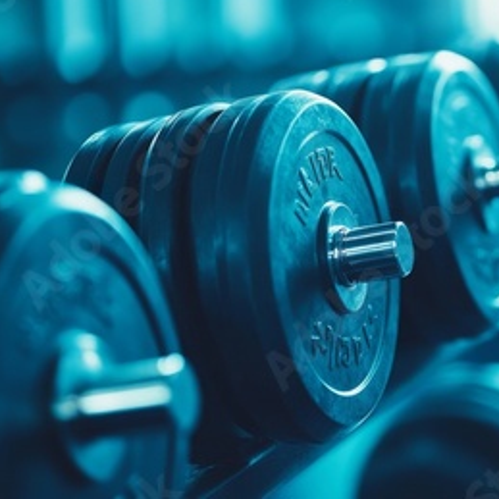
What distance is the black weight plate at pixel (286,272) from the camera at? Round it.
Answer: It's 86 centimeters away.
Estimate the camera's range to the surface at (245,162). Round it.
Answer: 86 centimeters or so.
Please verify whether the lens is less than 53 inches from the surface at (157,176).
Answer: yes
